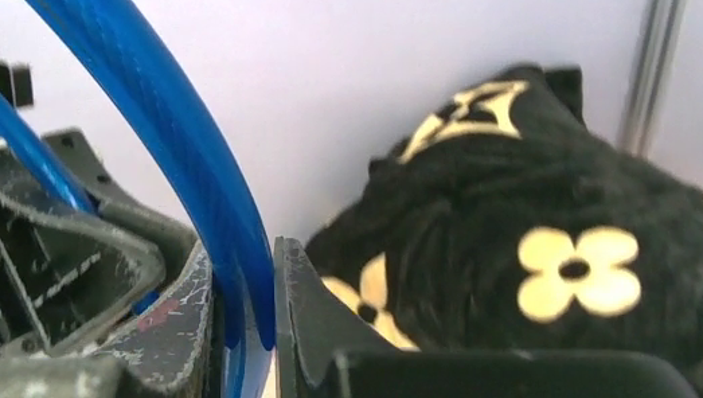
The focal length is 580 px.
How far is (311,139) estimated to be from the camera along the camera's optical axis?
71.4cm

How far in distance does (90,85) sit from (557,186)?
0.49m

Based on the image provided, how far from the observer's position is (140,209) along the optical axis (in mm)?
237

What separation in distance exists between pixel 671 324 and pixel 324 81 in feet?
1.34

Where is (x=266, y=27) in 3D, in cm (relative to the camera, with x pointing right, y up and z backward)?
(-9.2, 18.6, -61.8)

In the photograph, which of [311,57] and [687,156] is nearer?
[311,57]

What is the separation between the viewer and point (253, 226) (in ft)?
0.36

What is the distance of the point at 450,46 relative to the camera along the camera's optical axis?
706mm

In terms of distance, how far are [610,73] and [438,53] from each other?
258 mm

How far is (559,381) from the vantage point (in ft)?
0.12

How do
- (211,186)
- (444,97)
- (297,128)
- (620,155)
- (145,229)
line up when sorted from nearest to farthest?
(211,186) < (145,229) < (620,155) < (297,128) < (444,97)

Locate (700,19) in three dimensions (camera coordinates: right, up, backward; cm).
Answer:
(41.0, 21.4, -72.8)

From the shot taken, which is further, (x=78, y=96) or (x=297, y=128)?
(x=297, y=128)

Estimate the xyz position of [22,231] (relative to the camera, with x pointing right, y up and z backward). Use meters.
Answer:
(-0.146, -0.015, -0.243)

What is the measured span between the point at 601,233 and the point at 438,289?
158 mm

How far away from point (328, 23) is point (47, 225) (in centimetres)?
46.7

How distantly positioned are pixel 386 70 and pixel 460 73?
0.323 feet

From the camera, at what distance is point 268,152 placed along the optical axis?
704mm

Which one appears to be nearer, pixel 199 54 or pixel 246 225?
pixel 246 225

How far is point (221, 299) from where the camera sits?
9.9 centimetres

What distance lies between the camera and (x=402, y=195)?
644 millimetres

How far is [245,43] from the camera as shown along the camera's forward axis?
62.0 cm

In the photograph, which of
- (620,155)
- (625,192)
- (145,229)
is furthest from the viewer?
(620,155)
